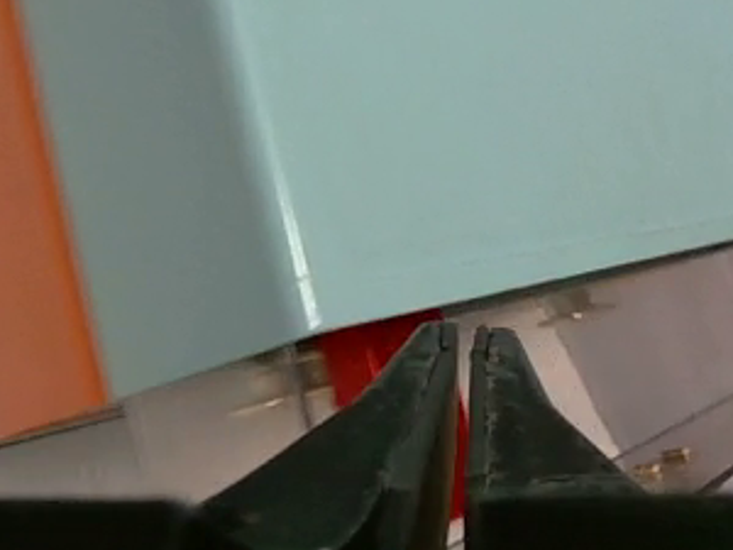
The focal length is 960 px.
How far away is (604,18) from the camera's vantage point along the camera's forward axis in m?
0.29

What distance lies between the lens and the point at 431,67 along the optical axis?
230mm

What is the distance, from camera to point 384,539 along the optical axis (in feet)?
0.26

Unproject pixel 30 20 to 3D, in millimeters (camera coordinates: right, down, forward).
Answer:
(-80, -61, 240)

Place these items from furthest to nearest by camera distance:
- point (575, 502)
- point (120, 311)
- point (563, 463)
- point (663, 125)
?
point (663, 125) → point (120, 311) → point (563, 463) → point (575, 502)

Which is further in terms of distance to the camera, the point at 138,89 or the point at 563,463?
the point at 138,89

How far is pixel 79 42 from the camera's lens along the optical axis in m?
0.23

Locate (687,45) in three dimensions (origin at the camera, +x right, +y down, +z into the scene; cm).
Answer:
(11.6, -8.3, 33.1)

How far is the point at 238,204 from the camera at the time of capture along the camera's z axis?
190 mm

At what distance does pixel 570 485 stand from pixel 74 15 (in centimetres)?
18.3

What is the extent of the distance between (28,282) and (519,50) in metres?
0.14

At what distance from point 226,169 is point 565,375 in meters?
0.45

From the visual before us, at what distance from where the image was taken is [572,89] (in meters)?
0.27

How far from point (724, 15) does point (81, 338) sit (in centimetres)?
26.6

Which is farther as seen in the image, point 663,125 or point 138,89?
point 663,125

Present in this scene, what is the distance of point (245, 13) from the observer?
19.4cm

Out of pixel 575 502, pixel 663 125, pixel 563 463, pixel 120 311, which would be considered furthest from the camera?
pixel 663 125

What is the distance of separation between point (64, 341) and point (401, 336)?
0.09 m

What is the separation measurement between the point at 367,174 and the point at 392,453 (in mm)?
118

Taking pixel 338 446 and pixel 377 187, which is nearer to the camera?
pixel 338 446

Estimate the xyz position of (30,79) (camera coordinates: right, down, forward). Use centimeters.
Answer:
(-8.1, -4.8, 24.4)

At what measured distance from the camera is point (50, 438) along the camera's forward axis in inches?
15.33

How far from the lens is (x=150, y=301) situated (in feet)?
0.71
